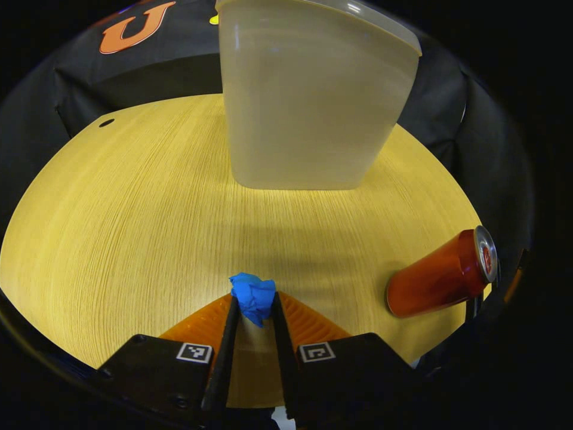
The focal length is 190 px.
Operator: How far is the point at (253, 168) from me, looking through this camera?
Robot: 0.19 m
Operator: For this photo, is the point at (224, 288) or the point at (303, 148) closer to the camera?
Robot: the point at (224, 288)
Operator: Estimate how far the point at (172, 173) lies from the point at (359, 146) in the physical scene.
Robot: 0.23 m
